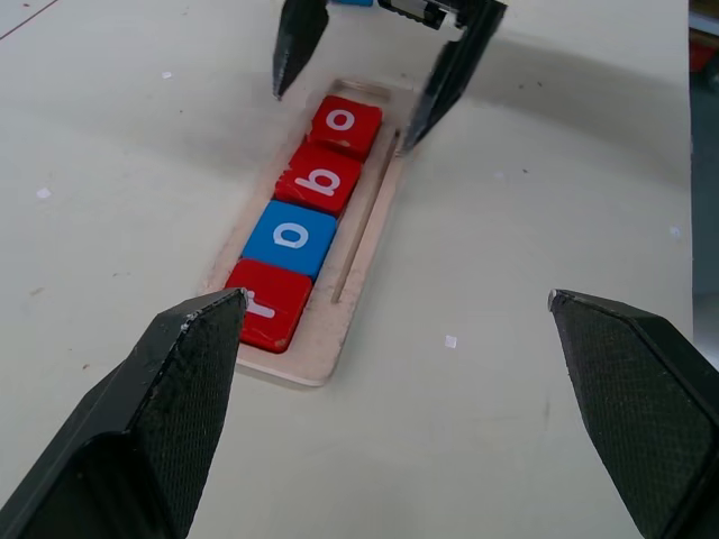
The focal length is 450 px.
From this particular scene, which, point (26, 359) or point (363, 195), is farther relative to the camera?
point (363, 195)

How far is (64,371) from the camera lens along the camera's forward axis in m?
0.157

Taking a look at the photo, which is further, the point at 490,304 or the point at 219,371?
the point at 490,304

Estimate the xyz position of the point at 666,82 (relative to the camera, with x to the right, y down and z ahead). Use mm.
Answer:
(194, -119, 274)

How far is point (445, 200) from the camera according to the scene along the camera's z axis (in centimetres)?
20.9

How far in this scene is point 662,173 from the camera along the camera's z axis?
9.08 inches

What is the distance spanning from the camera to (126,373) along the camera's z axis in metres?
0.064

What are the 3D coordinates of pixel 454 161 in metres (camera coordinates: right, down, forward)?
(0.048, -0.056, 0.223)

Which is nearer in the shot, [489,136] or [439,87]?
[439,87]

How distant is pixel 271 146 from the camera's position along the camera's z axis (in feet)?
0.719

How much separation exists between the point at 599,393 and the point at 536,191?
0.154 meters

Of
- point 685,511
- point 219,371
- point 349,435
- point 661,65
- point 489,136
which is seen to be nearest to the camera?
point 685,511

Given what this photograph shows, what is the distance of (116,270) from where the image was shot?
178mm

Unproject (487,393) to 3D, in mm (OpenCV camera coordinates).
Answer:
(48, 45, 163)

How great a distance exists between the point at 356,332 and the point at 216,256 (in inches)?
2.66

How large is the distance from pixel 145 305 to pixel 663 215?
0.242m

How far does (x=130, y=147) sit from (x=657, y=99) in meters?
0.298

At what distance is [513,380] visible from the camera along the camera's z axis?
167 millimetres

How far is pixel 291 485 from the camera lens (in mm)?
142

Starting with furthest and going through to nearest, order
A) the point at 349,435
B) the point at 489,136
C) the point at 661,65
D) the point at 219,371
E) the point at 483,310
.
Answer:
the point at 661,65, the point at 489,136, the point at 483,310, the point at 349,435, the point at 219,371

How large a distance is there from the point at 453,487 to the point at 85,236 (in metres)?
0.175

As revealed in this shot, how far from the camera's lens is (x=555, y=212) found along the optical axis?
0.210m

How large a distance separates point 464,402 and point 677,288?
0.116 m
